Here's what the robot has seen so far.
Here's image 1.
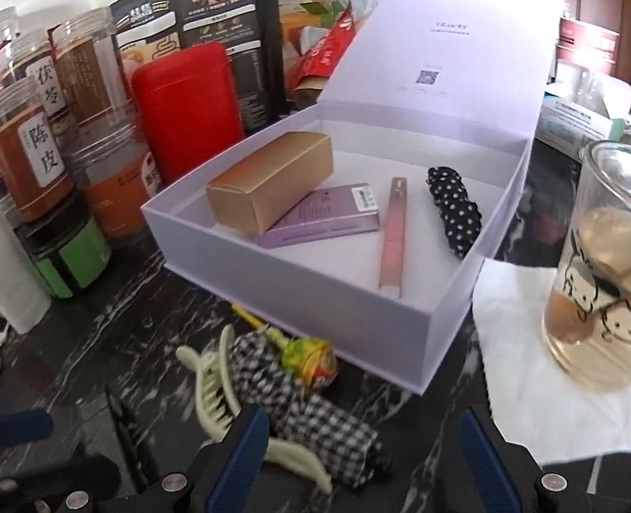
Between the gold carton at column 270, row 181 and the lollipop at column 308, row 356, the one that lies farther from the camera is the gold carton.
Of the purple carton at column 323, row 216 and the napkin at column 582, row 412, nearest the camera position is the napkin.
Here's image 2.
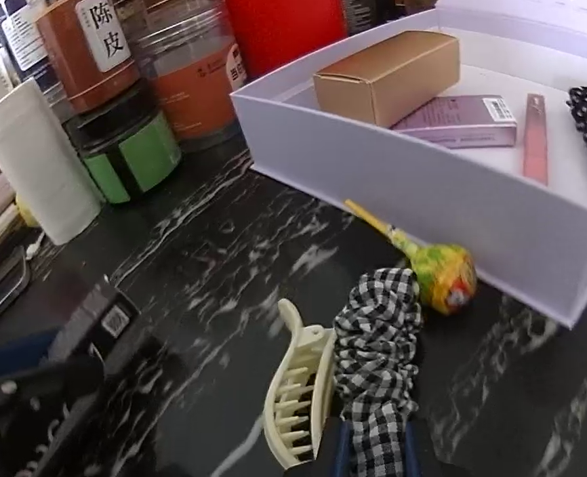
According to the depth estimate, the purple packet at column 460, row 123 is 0.231 metres from the camera.
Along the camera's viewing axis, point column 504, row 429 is 0.118 metres out.
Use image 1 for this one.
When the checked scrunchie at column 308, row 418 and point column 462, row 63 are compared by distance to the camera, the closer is the checked scrunchie at column 308, row 418.
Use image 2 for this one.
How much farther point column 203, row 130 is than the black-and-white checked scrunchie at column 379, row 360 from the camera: 0.200 metres.
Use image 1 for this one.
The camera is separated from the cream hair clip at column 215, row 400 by 0.159 metres.
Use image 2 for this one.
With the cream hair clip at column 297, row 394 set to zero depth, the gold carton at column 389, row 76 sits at 0.080 metres.
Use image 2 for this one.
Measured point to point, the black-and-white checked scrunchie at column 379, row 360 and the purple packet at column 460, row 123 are 0.167 metres apart.
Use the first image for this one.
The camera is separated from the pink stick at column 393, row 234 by 0.235 metres.
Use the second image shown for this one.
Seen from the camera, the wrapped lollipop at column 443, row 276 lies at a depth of 0.148 metres.
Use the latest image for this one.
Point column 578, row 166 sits 0.202 metres from the camera.
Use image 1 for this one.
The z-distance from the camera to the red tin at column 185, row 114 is 0.307 metres.
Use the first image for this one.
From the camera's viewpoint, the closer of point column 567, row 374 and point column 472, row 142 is point column 567, row 374.
